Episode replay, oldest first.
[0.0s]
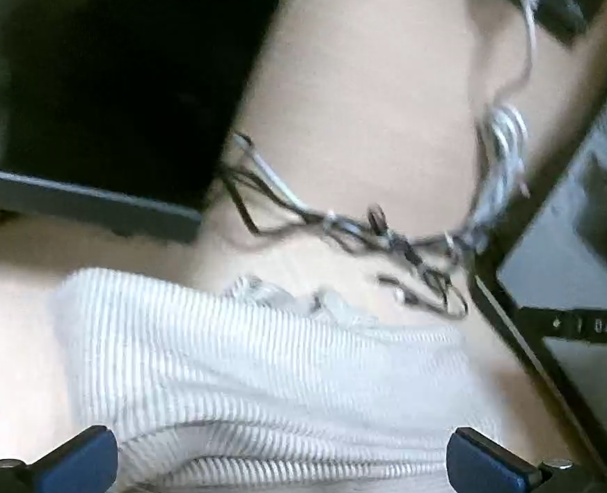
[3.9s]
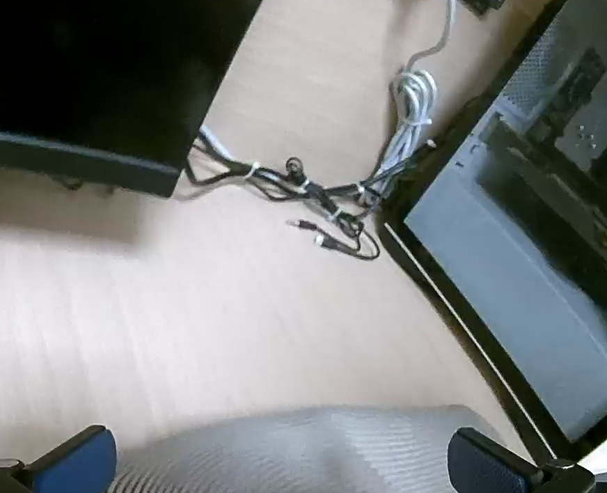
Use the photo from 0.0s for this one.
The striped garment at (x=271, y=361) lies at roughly 10.8 inches from the camera.
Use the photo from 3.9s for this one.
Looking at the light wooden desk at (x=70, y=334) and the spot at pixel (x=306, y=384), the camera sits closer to the light wooden desk at (x=70, y=334).
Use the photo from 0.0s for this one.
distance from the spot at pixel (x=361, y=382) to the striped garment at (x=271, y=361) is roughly 2.3 inches
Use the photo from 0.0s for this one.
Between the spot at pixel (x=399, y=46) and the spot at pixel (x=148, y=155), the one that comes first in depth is the spot at pixel (x=148, y=155).
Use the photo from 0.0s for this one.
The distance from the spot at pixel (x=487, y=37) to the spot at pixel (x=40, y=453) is 19.8 inches.
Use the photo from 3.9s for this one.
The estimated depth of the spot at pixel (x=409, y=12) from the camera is 20.1 inches.
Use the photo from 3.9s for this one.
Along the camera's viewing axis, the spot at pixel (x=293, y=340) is 15.5 inches out.
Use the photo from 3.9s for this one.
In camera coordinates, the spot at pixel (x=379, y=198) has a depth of 25.5 inches.
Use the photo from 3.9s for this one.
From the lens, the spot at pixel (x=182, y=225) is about 16.3 inches away.
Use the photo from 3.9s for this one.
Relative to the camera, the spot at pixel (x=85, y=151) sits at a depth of 9.6 inches.
